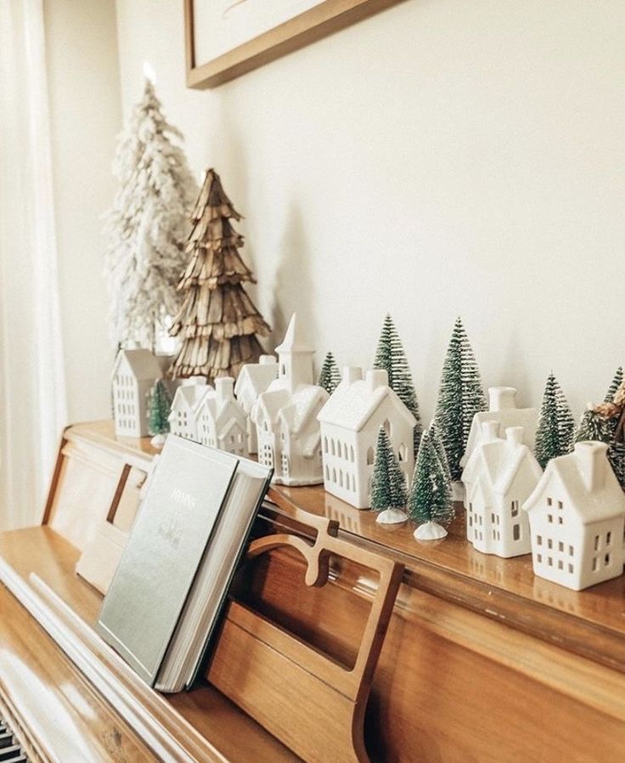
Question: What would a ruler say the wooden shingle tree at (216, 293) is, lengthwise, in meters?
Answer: Estimated 0.25 m.

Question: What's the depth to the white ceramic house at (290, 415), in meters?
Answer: It's 1.24 m away.

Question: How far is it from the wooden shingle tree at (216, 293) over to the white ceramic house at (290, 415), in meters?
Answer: About 0.29 m.

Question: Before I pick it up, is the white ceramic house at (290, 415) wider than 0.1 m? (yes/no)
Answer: No

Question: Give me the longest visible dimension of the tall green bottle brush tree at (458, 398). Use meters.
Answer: Looks like 0.16 m.

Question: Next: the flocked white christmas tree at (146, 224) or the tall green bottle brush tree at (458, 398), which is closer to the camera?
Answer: It's the tall green bottle brush tree.

